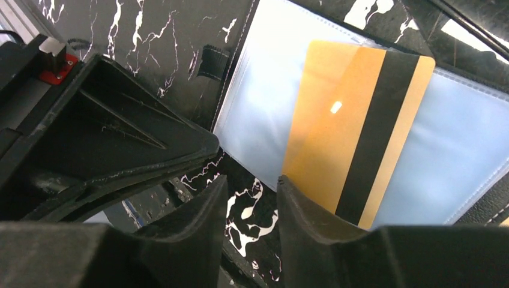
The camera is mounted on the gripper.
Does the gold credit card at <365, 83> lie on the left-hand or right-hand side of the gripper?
Right, that's it.
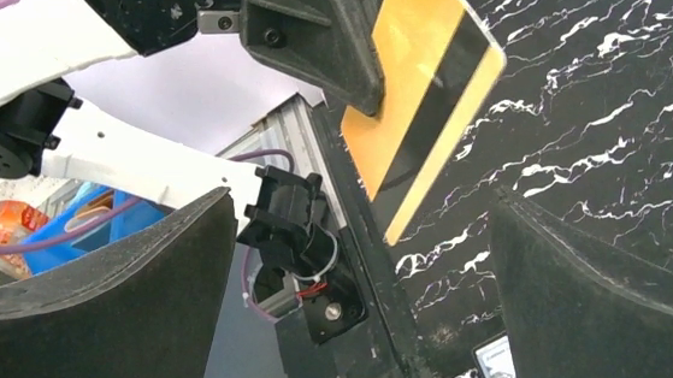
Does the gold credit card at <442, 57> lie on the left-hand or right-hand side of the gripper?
Right, that's it.
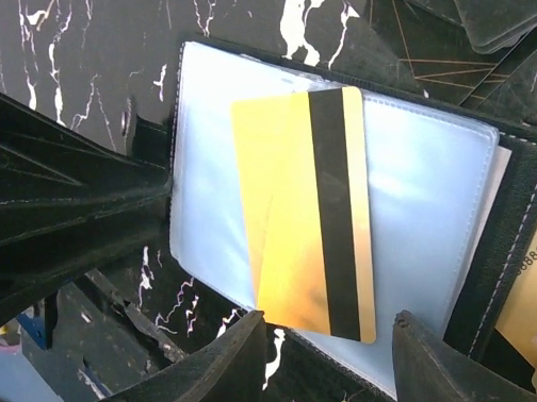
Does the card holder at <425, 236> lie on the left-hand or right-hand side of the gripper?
Right, that's it.
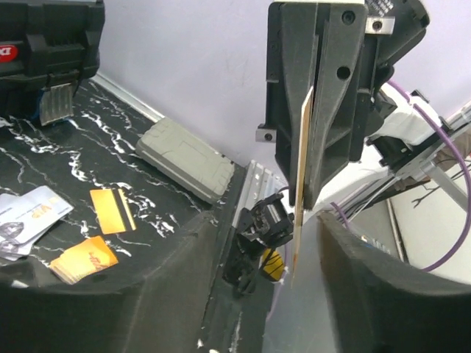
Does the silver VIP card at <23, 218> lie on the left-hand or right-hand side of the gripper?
Left, that's it.
